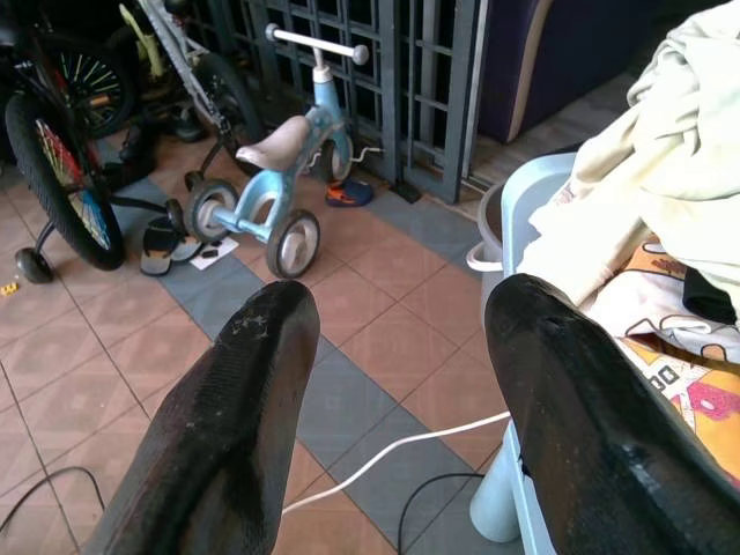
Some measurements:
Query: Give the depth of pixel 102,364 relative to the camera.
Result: about 1.07 meters
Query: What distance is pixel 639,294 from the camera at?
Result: about 0.24 meters
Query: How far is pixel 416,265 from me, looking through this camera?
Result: about 1.23 meters
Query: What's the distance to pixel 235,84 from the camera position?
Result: about 1.29 meters
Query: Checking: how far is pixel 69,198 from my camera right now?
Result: about 1.21 meters
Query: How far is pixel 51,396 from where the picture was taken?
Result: about 1.02 meters
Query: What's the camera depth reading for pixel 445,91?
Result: about 1.22 meters
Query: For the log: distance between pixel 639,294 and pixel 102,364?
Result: about 1.14 meters
